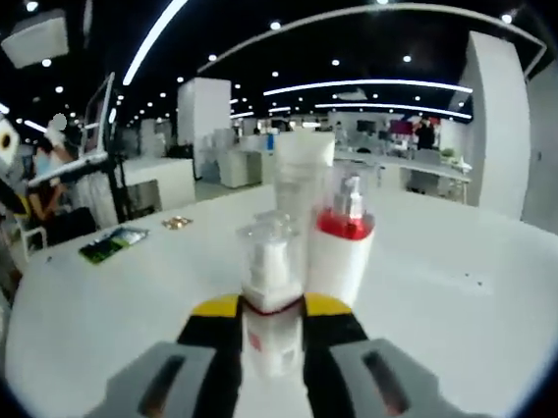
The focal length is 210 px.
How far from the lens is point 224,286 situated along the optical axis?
0.248 metres

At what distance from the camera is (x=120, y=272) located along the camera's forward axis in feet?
0.800

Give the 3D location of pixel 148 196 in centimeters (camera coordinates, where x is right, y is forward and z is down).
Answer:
(-137.3, 186.2, -12.4)

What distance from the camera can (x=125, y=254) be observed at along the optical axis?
29.2cm

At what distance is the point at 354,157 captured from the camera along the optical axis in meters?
2.331

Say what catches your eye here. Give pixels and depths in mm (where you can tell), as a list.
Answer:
- red band [270,313]
- tall white tube-shaped container [301,182]: 160 mm

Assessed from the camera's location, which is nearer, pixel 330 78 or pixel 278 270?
pixel 278 270

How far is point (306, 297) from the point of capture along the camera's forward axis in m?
0.105

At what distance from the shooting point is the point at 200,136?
3.992 metres

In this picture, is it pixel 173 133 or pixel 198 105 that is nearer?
pixel 198 105

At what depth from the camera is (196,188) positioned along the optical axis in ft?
11.933

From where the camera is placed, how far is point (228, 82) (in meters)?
4.121

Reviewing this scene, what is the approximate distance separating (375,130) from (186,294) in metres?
5.822

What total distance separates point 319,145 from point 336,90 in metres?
6.171

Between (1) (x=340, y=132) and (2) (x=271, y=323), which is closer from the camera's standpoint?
(2) (x=271, y=323)

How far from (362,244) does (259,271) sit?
7.3 centimetres

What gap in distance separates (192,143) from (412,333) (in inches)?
182.53

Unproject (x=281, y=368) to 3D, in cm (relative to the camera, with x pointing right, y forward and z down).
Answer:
(0.3, 10.7, 10.6)
